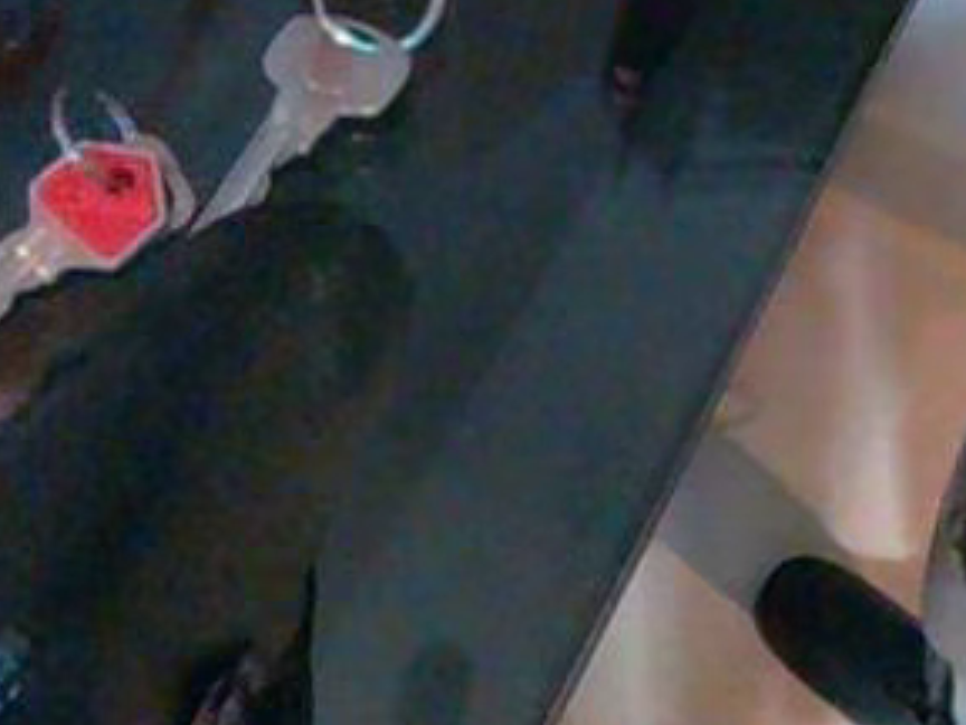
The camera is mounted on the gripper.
Prompt: the depth at the red tag at (105,203)?
(A) 0.40 meters (B) 0.70 meters (C) 0.13 meters (D) 0.22 meters
Response: (D) 0.22 meters

Prompt: What would you say the width of the red tag at (105,203) is?
(A) 0.04 meters (B) 0.02 meters
Response: (B) 0.02 meters

